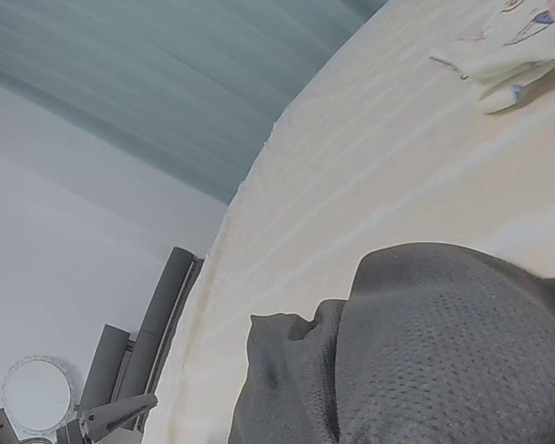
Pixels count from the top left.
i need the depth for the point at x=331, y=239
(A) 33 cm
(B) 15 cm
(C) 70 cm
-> A
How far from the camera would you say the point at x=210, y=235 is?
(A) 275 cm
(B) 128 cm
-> A
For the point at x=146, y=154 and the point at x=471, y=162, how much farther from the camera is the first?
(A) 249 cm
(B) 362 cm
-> A
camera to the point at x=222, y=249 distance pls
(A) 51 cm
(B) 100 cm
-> B
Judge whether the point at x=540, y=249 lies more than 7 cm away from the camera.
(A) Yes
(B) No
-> A
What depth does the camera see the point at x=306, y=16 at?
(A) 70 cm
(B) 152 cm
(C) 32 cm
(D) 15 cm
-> B
